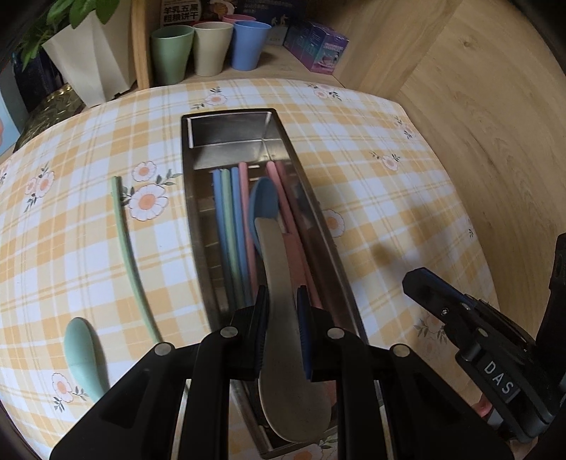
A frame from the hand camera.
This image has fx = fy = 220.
Input: In this image, which is closer: the surface at x=435, y=200 or the surface at x=234, y=217?
Output: the surface at x=234, y=217
Input: In this image, which is closer: the surface at x=141, y=289 or the surface at x=264, y=172?
Output: the surface at x=141, y=289
Input: In this image, which is closer: the surface at x=259, y=261 or the surface at x=444, y=117?
Output: the surface at x=259, y=261
Input: Please report the distance between the lens and the surface at x=461, y=207. [cm] Roughly is fine.
Output: about 31cm
Input: Can you estimate how far the surface at x=461, y=207 is from the surface at x=259, y=261? [cm] Roughly is fine.
Output: about 40cm
Input: How far is it from the surface at x=444, y=117 over to the surface at x=264, y=172? [cm] Roughly is fine.
Output: about 42cm
Input: Between the surface at x=435, y=200 and the surface at x=234, y=217, what's the distance? [cm] Roughly is fine.
Output: about 32cm
